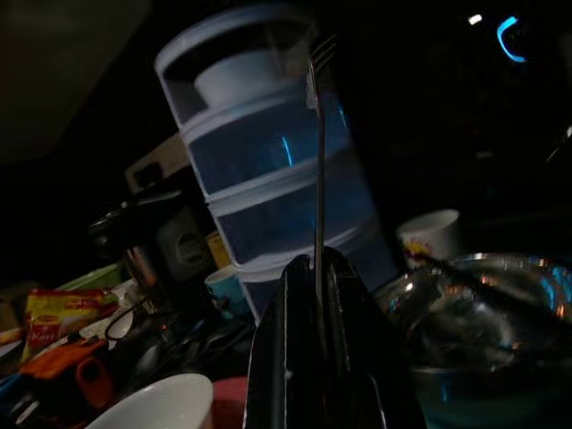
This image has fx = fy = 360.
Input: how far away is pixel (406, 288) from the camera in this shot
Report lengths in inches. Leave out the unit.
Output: 13.0
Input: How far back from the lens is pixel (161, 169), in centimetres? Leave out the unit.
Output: 88.8
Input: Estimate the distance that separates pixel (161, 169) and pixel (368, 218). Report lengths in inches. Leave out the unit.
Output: 24.0
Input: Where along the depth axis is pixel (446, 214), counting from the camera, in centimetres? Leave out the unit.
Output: 50.4
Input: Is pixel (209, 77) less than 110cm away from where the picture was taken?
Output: Yep
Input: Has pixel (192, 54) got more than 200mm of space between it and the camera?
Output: Yep
